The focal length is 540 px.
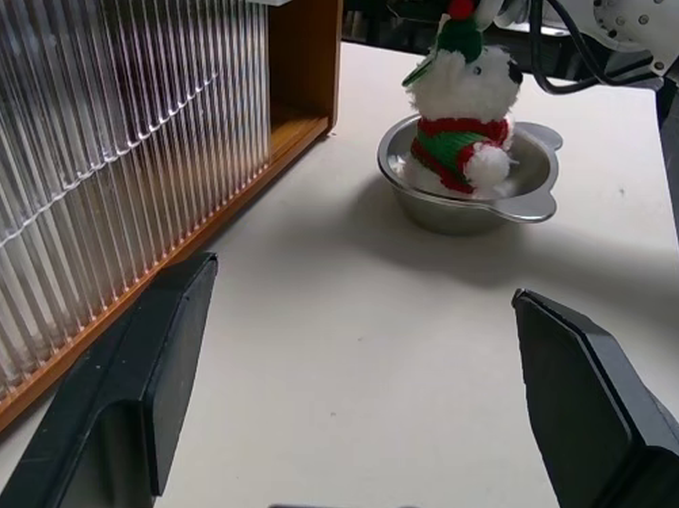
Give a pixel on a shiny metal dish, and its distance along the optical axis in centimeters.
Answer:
[526,203], 31.6 centimeters

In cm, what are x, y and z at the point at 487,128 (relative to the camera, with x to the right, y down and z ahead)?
(9.1, -7.8, 33.0)

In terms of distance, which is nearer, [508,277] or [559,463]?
[559,463]

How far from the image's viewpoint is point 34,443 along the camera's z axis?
0.062 meters

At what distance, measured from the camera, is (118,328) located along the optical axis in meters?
0.076

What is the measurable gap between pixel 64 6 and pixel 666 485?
0.215 m

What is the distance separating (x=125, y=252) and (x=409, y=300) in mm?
151

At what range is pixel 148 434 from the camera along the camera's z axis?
0.068 meters

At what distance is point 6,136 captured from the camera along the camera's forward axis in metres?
0.178

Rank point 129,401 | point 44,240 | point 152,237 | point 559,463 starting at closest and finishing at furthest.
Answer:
1. point 129,401
2. point 559,463
3. point 44,240
4. point 152,237

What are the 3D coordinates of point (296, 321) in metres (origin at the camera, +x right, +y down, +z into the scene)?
(-0.023, 0.035, 0.281)

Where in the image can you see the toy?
(457,114)

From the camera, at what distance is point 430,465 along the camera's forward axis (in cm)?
21.6

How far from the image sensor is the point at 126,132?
0.752ft

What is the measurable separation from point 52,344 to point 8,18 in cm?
12.9

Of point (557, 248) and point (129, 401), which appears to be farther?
point (557, 248)

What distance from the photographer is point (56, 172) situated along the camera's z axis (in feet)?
0.664

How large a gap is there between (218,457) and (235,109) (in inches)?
7.42

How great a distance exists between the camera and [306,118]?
0.428 meters
